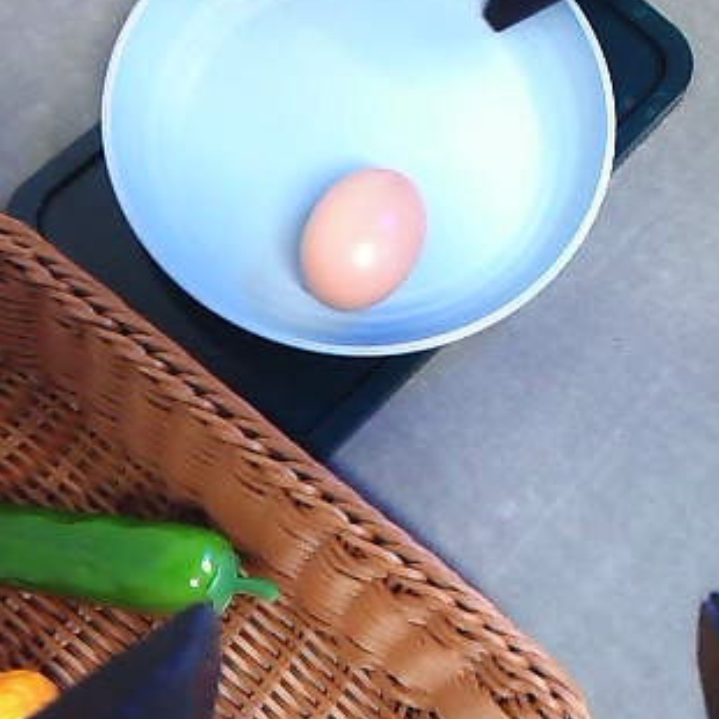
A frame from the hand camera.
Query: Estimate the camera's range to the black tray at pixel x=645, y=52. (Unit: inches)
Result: It's 18.6in away.
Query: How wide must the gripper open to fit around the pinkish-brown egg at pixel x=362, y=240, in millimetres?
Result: My estimate is 48mm.
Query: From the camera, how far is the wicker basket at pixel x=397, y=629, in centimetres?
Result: The depth is 35.6cm.
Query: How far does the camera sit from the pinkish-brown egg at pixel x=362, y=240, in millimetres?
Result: Roughly 394mm from the viewpoint.
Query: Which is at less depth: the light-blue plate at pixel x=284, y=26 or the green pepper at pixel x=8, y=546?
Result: The green pepper is closer to the camera.
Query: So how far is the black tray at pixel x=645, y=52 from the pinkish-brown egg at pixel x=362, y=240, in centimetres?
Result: Looks like 17.1cm.
